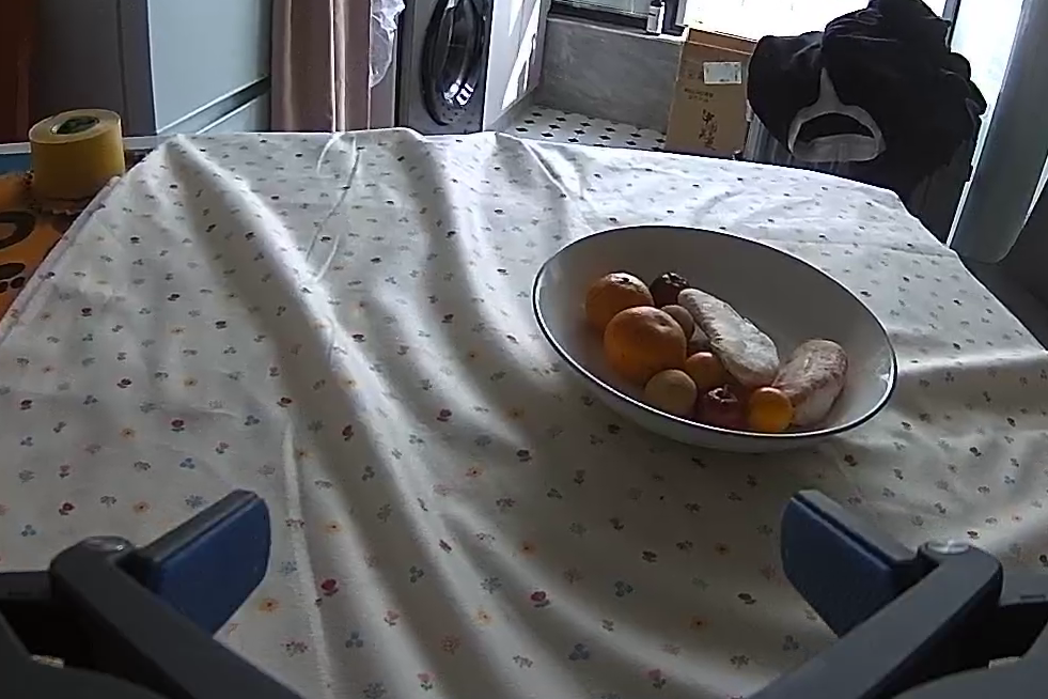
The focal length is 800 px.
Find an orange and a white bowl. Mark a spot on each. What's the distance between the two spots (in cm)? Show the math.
Orange: pixel (641, 341), depth ~ 40.8 cm
White bowl: pixel (795, 303), depth ~ 48.5 cm
Offset across the image ~ 11.3 cm
Depth offset = 48.5 - 40.8 = 7.7 cm
Straight-line distance = sqrt(offset across the image**2 + depth offset**2) = sqrt(11.3**2 + 7.7**2) = 13.7 cm
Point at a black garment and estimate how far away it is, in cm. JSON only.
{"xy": [885, 57], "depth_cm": 128.1}
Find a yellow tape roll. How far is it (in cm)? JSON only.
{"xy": [77, 148], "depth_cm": 54.4}
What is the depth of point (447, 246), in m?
0.528
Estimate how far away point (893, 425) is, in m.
0.426
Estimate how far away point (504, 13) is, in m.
2.465
